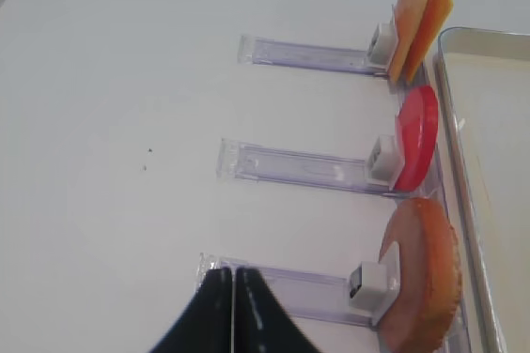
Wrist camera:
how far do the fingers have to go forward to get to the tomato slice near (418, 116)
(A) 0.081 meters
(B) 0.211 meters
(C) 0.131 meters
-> (B) 0.211 meters
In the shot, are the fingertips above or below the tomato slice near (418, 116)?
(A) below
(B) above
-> (A) below
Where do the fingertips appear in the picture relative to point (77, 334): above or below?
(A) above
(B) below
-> (A) above
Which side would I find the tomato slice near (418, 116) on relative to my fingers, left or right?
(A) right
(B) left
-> (A) right
